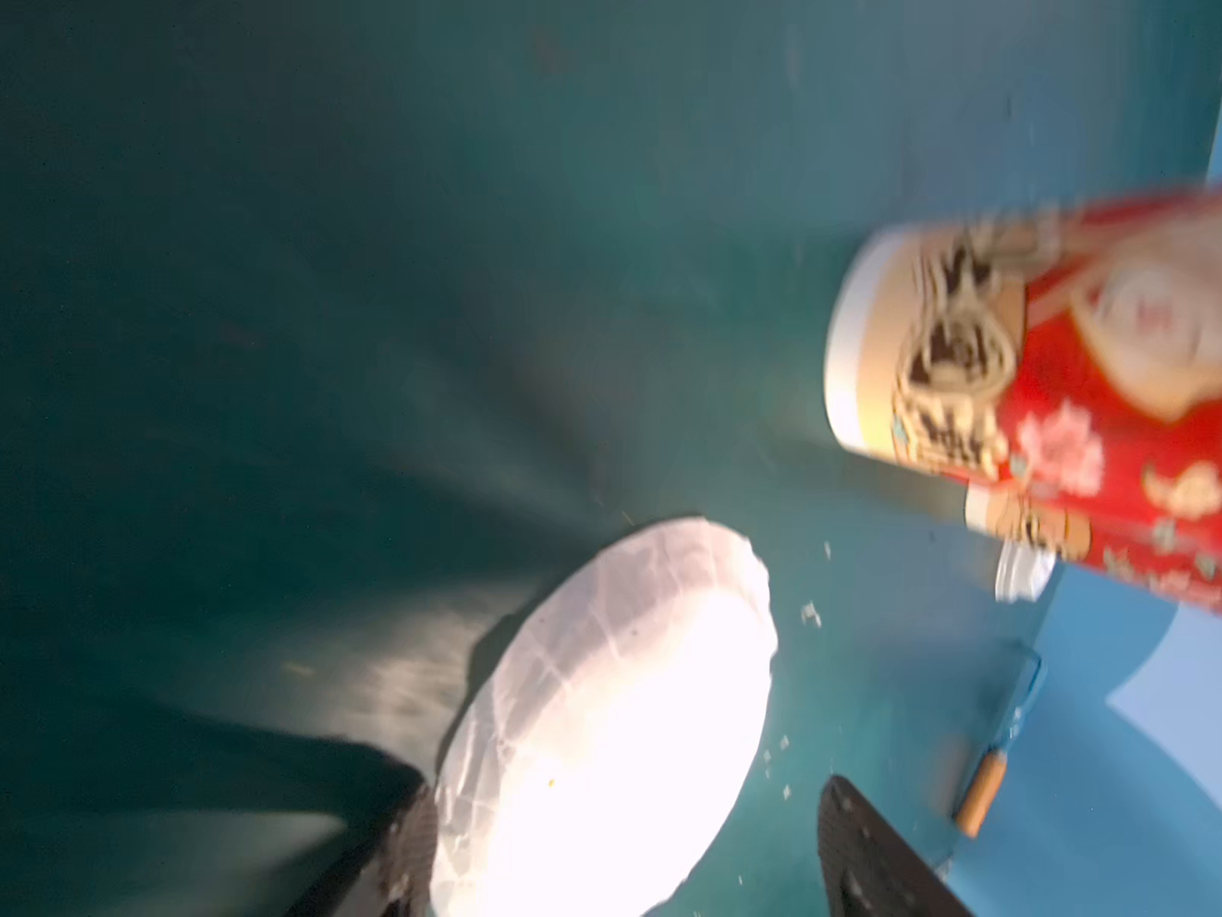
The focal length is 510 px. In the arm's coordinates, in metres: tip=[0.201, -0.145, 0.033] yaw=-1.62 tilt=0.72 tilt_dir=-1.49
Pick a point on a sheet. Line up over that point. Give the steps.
Sheet: at (608, 714)
Going straight down, the gripper lands at: (574, 731)
Gap right in the picture ≈ 0.008 m
Gap up in the picture ≈ -0.001 m
Picture right, in the arm's axes = (cos(yaw), sin(yaw)) = (cos(-1.62), sin(-1.62)) = (-0.049, -0.999)
Picture up, in the arm's axes = (-sin(yaw), cos(yaw)) = (0.999, -0.049)
Move = gap right × picture right + gap up × picture up = 0.008 × (-0.049, -0.999) + (-0.001) × (0.999, -0.049) = (-0.001, -0.008) m
Target = tip + move = (0.201, -0.145) + (-0.001, -0.008) = (0.200, -0.153) m
Length of the move = √((-0.001)² + (-0.008)²) = 0.008 m
Already lined up (within 0.02 m)? 0.008 < 0.02, so yes
